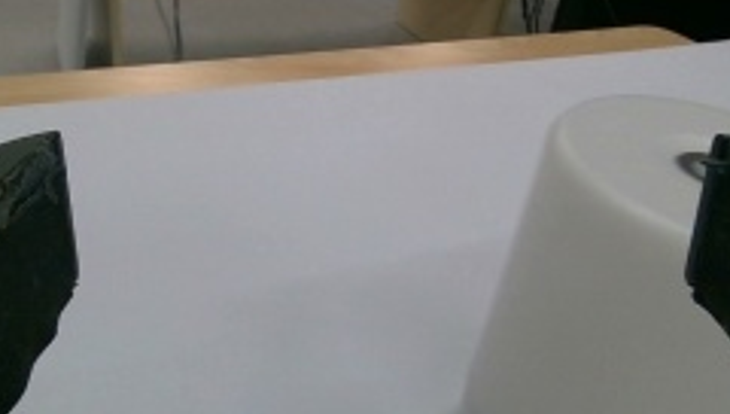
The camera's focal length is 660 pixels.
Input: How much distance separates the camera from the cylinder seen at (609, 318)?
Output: about 16.9 cm
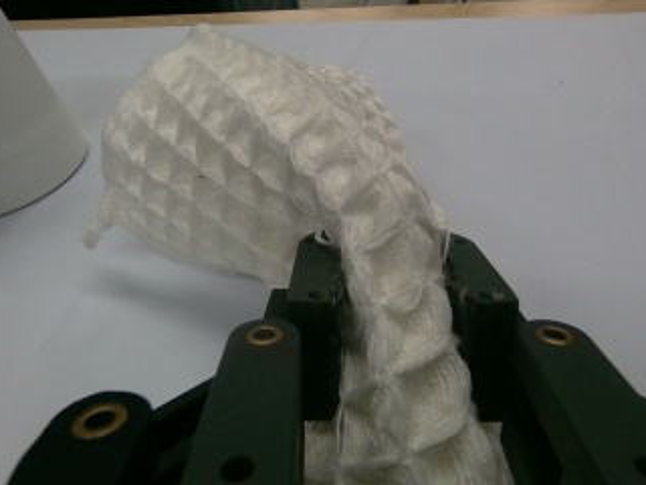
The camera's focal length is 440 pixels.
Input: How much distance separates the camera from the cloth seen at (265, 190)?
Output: about 11.6 cm
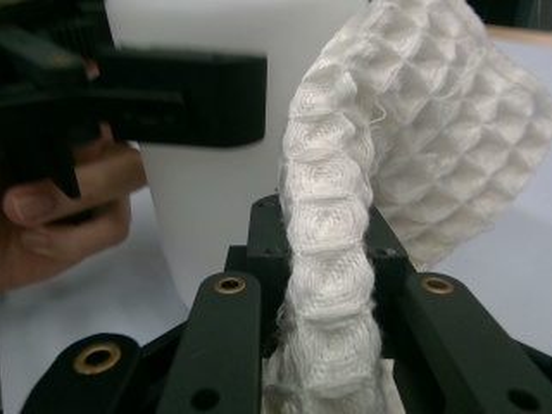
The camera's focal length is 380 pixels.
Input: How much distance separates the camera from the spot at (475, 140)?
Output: about 12.8 cm
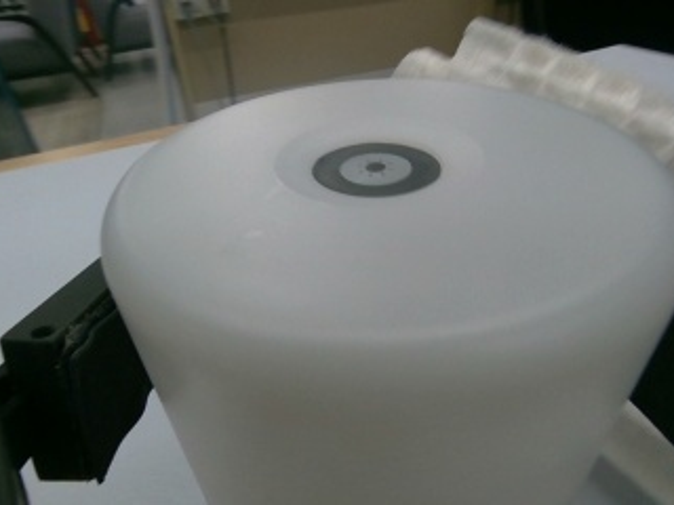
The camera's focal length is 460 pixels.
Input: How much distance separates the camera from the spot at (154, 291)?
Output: about 5.2 cm
